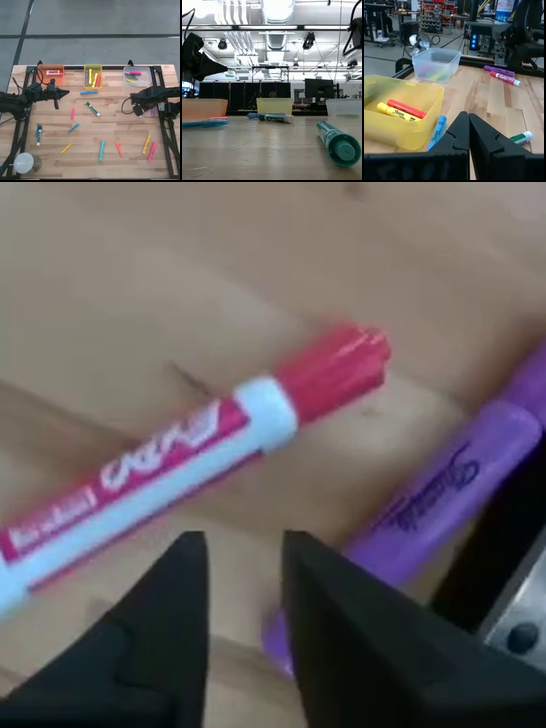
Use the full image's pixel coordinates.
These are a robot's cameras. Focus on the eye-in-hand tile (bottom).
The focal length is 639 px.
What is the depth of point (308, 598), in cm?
8.8
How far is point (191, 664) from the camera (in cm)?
7.4
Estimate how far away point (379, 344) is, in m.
0.15
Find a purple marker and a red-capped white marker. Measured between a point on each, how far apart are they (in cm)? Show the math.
Purple marker: at (482, 471), depth ≈ 15.3 cm
Red-capped white marker: at (158, 481), depth ≈ 14.1 cm
Offset across the image ≈ 7.8 cm
Depth offset = 15.3 − 14.1 = 1.2 cm
Straight-line distance = √(offset across the image² + depth offset²) = √(7.8² + 1.2²) = 7.9 cm
